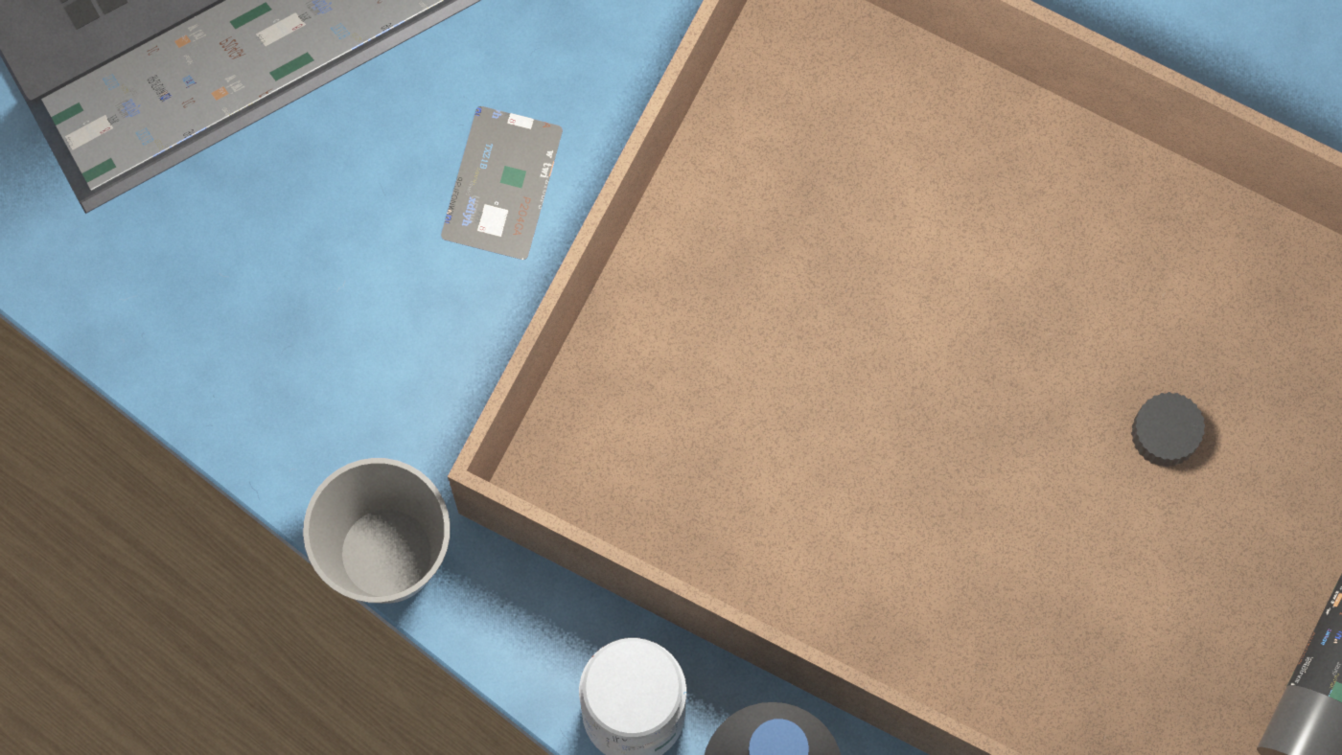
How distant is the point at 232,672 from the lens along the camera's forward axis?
3208 mm

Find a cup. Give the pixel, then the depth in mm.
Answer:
[377, 530], 2276 mm

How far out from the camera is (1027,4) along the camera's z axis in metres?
2.223

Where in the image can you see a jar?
(633, 698)

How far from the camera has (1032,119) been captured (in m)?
2.330

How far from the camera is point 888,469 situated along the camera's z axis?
89.97 inches

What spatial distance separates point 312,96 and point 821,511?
397mm

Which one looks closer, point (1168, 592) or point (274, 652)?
point (1168, 592)

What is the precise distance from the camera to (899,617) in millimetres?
2267

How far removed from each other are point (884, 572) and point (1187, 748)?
204mm

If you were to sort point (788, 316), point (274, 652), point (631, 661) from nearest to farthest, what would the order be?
point (631, 661) → point (788, 316) → point (274, 652)

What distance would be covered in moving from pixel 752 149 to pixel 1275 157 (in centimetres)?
31.3

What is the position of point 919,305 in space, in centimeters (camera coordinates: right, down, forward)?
(14.8, -4.3, 230.6)

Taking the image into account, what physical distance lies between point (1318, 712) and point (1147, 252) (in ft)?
0.988

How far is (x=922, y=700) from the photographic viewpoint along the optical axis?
225.7cm

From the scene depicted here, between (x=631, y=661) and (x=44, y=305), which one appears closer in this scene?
(x=631, y=661)

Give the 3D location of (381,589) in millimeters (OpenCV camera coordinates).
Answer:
(-170, 125, 2269)

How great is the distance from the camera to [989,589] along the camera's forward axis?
2270 mm

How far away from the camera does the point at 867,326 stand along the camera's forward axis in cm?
230.3
